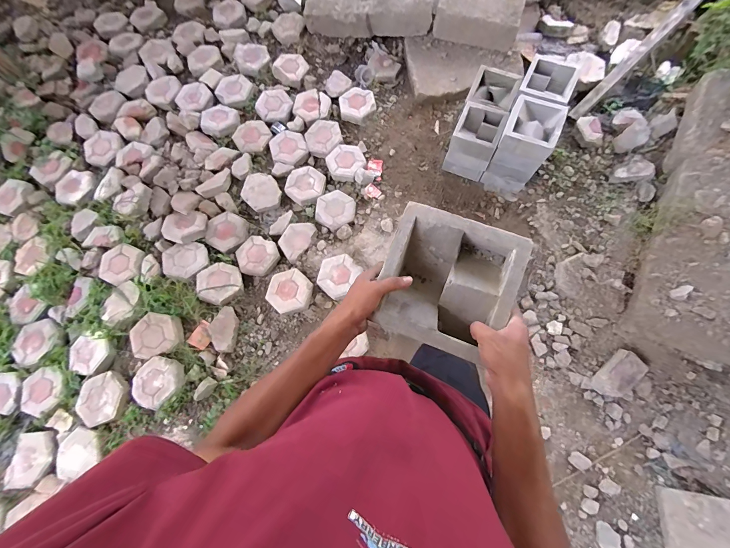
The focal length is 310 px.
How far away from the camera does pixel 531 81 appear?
4.370ft

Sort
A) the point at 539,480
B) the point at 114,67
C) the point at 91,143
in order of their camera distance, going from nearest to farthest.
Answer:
the point at 539,480, the point at 91,143, the point at 114,67

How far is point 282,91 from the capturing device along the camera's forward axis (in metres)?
1.881

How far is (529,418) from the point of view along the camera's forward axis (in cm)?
37.7

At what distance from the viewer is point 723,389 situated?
1220 millimetres

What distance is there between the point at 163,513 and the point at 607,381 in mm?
1594

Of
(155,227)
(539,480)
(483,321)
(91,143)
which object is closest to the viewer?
(539,480)

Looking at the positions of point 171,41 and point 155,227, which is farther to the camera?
point 171,41

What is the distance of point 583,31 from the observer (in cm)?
177.8

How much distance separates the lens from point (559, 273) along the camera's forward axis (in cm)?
146.8

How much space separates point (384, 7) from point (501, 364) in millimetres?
2123

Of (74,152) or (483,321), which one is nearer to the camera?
(483,321)

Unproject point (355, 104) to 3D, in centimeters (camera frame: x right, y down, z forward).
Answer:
(-5.3, -96.5, 178.9)

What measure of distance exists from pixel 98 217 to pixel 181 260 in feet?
1.668

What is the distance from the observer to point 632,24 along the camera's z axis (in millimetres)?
1781

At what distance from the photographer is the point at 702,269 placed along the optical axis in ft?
3.847

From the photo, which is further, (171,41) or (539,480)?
(171,41)

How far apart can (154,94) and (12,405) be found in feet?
5.674

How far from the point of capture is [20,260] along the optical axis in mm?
1505

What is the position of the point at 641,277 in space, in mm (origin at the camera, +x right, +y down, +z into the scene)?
(1139, 14, 1298)

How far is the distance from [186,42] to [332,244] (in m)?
1.712

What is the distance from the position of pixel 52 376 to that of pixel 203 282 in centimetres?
71.7

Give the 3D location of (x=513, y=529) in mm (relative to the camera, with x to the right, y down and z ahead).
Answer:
(165, 285, 350)
